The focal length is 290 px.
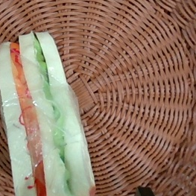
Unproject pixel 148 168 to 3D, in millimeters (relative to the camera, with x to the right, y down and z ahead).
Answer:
(48, 67, 279)

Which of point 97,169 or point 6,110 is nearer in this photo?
point 6,110

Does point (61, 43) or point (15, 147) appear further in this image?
point (61, 43)

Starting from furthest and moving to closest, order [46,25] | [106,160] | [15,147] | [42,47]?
1. [106,160]
2. [46,25]
3. [42,47]
4. [15,147]

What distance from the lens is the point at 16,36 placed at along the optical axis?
254 millimetres

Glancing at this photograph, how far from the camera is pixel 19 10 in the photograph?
251 mm

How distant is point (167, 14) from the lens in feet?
0.856

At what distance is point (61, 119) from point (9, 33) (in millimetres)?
108

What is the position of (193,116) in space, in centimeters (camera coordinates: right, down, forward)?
(8.7, 1.7, 27.2)

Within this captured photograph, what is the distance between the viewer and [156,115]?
267 millimetres

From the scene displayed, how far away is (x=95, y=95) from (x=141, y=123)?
0.050 metres

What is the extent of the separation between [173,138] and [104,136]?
6.4cm

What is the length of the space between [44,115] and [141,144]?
11.3cm

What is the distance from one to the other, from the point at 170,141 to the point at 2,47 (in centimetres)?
17.3

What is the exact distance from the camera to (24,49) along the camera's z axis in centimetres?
23.0

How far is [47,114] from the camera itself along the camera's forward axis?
196 mm

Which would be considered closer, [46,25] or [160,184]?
[46,25]

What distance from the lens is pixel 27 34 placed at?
0.783 ft

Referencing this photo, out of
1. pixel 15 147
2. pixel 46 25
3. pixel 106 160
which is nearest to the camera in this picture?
pixel 15 147

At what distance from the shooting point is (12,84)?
21.1 cm

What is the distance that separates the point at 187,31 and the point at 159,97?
0.062 metres

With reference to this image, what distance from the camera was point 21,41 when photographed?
236 mm

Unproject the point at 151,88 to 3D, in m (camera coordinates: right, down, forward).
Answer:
(0.047, -0.008, 0.262)
